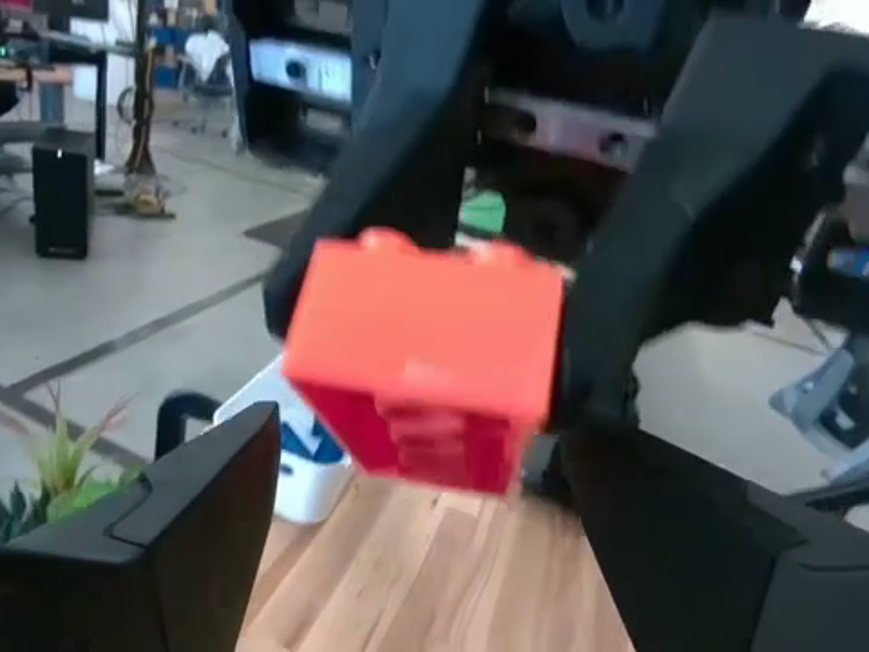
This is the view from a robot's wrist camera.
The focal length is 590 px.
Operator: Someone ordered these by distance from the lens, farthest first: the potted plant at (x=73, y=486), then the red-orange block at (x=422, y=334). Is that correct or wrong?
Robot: correct
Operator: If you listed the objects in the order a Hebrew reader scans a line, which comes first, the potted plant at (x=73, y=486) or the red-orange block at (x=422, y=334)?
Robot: the red-orange block
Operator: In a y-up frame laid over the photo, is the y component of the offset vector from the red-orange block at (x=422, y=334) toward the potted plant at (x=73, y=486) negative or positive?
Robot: negative
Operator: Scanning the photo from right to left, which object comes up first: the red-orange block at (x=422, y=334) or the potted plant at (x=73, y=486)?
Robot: the red-orange block
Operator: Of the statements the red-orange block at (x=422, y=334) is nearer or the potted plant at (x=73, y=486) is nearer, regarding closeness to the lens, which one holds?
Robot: the red-orange block is nearer
